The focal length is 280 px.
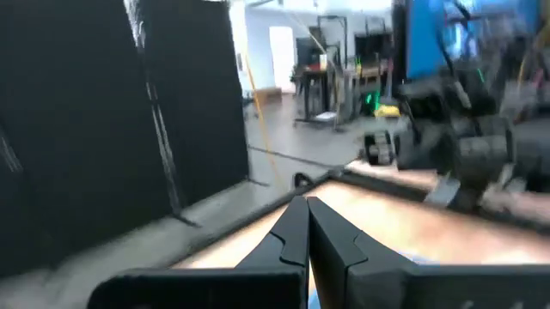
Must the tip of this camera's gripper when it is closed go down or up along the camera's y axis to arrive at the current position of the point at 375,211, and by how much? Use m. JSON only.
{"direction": "down", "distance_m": 0.113}

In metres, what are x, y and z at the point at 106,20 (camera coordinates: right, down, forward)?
(-1.120, -0.905, 1.811)

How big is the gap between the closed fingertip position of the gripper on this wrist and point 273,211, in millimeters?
620

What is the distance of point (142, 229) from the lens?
218.1 centimetres

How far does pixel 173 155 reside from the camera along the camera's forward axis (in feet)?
7.57

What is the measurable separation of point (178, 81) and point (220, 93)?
0.44m

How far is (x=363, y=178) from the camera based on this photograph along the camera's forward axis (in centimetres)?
83.8

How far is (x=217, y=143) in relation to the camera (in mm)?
2639

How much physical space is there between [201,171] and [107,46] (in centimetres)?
119.5

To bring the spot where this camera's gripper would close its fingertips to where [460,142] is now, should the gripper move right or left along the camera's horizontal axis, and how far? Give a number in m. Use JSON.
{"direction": "right", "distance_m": 0.220}

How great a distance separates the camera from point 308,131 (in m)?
4.69

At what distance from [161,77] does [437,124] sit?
2166mm

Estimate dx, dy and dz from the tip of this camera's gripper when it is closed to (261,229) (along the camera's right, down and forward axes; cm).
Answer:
(-4.7, 14.8, 53.8)

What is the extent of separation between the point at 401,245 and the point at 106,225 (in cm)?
208.2

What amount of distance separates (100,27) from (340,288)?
7.428 feet

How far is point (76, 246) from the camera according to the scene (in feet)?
6.12

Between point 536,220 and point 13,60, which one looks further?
point 13,60

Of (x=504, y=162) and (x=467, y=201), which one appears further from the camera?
(x=467, y=201)

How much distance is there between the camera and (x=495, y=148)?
1.094 ft

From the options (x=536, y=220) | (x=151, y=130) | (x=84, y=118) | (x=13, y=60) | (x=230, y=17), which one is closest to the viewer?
(x=536, y=220)

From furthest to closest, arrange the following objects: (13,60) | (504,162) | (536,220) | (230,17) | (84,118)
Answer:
(230,17)
(84,118)
(13,60)
(536,220)
(504,162)

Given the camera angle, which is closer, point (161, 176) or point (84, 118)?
point (84, 118)

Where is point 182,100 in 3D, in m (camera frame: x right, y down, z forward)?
(-0.786, -0.472, 2.305)

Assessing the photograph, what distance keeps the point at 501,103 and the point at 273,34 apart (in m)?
5.56

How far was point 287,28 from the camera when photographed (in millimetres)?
5414

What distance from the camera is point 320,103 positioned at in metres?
5.27

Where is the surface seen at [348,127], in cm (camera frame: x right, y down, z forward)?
(121.4, -51.6, 475.4)
